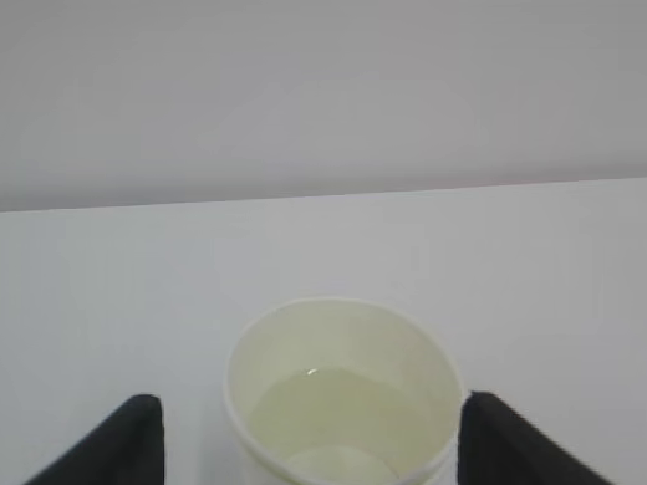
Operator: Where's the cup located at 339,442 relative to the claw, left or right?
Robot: right
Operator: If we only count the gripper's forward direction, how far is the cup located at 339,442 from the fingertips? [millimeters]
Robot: 87
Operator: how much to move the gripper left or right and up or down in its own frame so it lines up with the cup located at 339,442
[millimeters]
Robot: right 12 and down 64
